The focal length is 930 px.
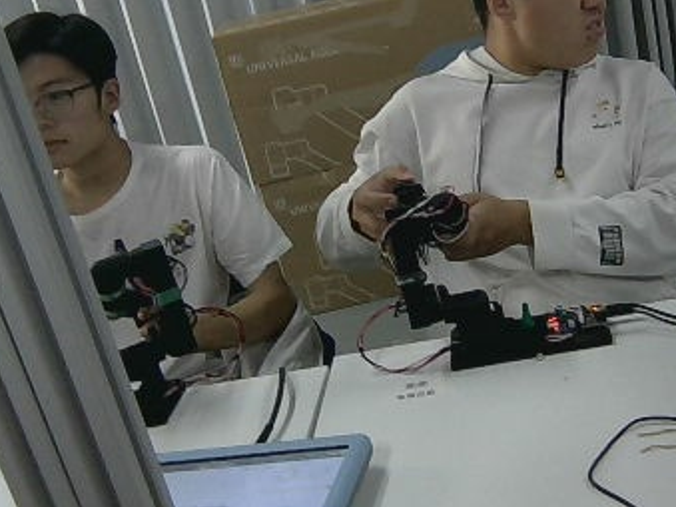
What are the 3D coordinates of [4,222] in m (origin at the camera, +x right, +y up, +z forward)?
(-0.139, 0.014, 0.409)

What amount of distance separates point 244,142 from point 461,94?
1561mm

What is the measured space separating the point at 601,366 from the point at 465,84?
0.592 metres

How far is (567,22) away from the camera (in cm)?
131.6

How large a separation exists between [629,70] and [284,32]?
5.156 ft

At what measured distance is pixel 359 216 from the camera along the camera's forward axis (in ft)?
4.751

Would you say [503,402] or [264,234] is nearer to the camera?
[503,402]

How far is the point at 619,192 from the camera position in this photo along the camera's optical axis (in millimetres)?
1372

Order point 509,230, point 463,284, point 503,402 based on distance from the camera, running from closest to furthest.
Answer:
point 503,402 → point 509,230 → point 463,284

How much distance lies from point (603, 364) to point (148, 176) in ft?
2.808

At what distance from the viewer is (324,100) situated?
288.6cm

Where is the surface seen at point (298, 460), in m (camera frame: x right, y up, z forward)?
(-0.040, -0.211, 0.981)

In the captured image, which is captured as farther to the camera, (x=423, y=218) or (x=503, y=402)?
(x=423, y=218)

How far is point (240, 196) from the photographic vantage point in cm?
159.1

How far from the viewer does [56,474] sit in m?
0.449

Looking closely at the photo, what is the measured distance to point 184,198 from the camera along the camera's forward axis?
1.576 meters

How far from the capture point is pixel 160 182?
158.1 centimetres

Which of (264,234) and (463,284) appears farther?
(264,234)

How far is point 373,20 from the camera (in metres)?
2.797

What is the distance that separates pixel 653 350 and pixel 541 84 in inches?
20.92

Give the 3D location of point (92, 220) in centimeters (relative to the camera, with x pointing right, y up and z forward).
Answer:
(-39.5, 5.5, 155.9)

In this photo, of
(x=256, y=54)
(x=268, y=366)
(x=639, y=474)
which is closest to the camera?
(x=639, y=474)

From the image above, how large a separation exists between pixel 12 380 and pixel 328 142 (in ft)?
8.317
